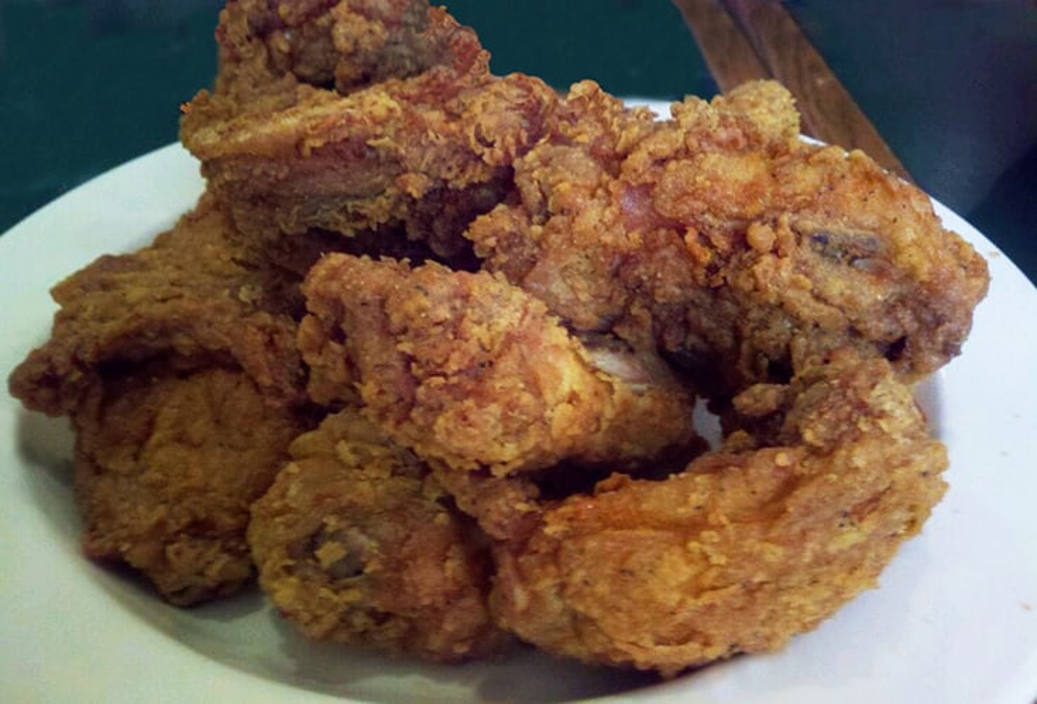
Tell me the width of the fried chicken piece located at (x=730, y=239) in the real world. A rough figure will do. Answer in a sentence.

The real-world width of the fried chicken piece located at (x=730, y=239) is close to 3 inches.

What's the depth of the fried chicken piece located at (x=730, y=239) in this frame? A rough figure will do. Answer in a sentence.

From where the picture was taken, the fried chicken piece located at (x=730, y=239) is about 11 inches away.

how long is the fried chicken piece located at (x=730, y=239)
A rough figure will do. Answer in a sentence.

The object referred to as the fried chicken piece located at (x=730, y=239) is roughly 4 inches long.

